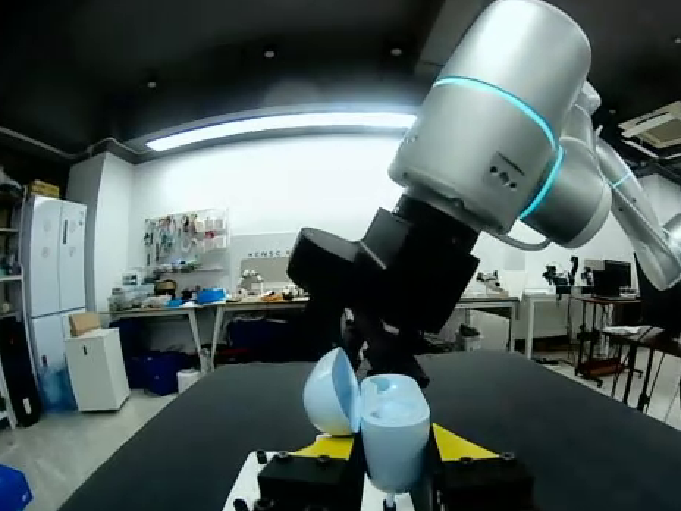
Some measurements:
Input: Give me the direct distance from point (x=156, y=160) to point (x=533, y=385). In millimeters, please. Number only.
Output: 4251
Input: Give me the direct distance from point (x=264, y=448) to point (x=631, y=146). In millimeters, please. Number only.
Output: 4204
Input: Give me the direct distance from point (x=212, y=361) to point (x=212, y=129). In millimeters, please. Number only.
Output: 2245
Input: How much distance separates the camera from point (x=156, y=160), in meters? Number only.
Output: 3.331
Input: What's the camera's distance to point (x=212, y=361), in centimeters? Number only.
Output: 246.4
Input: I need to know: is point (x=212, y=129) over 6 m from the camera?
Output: no
